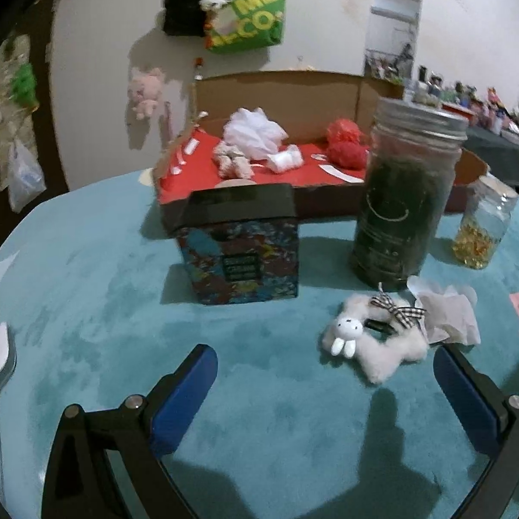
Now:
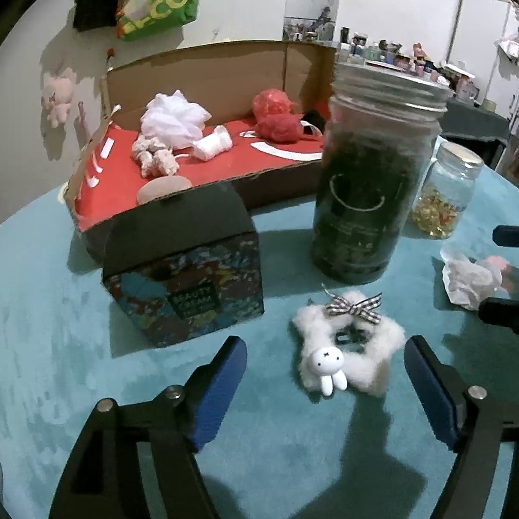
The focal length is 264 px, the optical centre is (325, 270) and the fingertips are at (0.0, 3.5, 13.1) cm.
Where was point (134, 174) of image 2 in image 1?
[212, 173]
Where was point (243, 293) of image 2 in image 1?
[281, 271]
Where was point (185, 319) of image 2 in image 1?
[230, 282]
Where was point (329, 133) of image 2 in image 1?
[372, 155]
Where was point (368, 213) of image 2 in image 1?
[394, 224]
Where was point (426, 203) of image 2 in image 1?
[465, 234]
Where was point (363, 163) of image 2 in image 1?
[394, 181]
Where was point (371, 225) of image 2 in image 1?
[397, 235]
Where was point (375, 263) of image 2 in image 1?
[401, 273]
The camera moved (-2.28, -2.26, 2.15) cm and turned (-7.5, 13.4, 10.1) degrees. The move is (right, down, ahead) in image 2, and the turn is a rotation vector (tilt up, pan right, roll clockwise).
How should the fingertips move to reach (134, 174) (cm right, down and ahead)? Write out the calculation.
Same point in image 1: (212, 173)
Lens distortion: too large to triangulate
Estimated depth ≈ 21.2 cm
Right of the camera ≈ -20.2 cm
Down from the camera ≈ -10.2 cm
Offset = (right, down, depth) − fingertips = (-20.2, -10.2, 21.2) − (0.0, 3.5, 13.1) = (-20.2, -13.7, 8.1) cm
Is that point where the fingertips would close? no
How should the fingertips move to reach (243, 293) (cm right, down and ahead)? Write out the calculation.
Same point in image 1: (281, 271)
Lens distortion: small
With the camera's turn undone = (281, 271) rotated by (7.5, -13.4, -10.1) degrees = (211, 249)
Disparity in y = 249 − 293 = -44 px
Pixels from centre = 249 − 270 = -21 px
Depth = (focal length × move down − pixels from centre × move ahead) ÷ disparity = (264 × (-2.26) − (-21) × 2.15) ÷ (-44) = (-596.64 − (-45.15)) ÷ (-44) = -551.49 ÷ (-44) = 12.5 cm
Right of the camera = (x − centre x) × depth ÷ focal length = (243 − 325) × 12.5 ÷ 264 = -3.9 cm
Down from the camera = (y − centre y) × depth ÷ focal length = (293 − 270) × 12.5 ÷ 264 = 1.1 cm
Offset = (right, down, depth) − fingertips = (-3.9, 1.1, 12.5) − (0.0, 3.5, 13.1) = (-3.9, -2.4, -0.6) cm
Is that point where the fingertips would close? no
